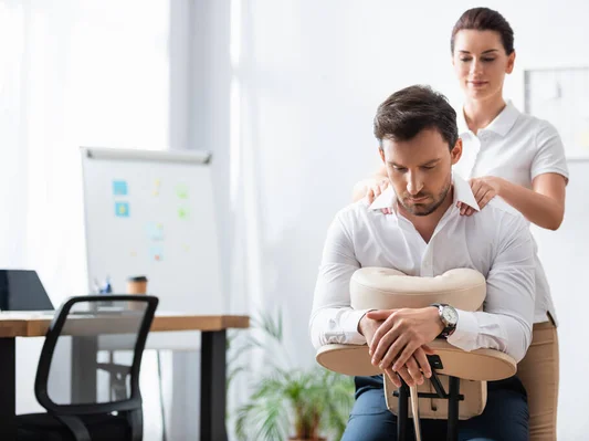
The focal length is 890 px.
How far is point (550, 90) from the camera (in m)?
4.098
